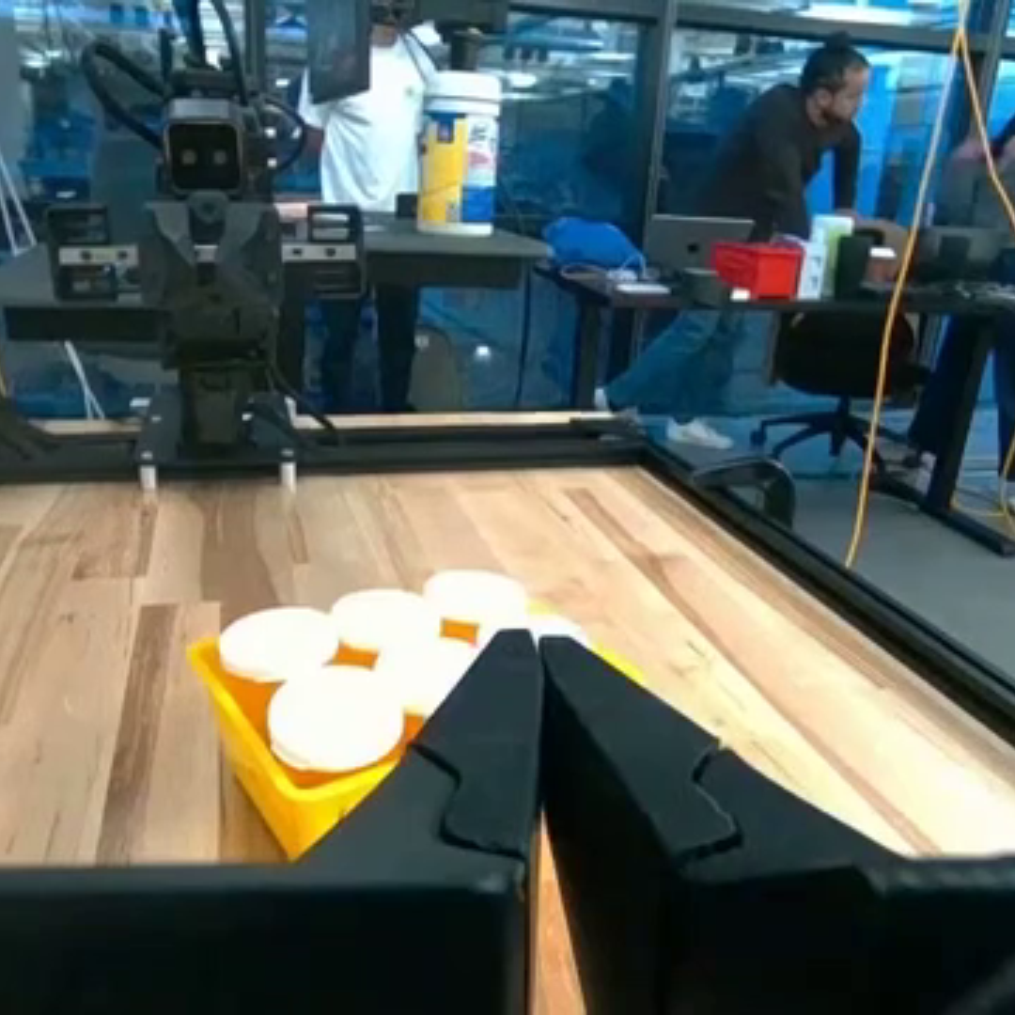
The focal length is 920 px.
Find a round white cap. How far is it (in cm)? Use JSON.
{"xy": [384, 618], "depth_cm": 37.0}
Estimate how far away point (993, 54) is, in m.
3.704
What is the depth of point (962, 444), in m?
3.136
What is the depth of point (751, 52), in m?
3.544
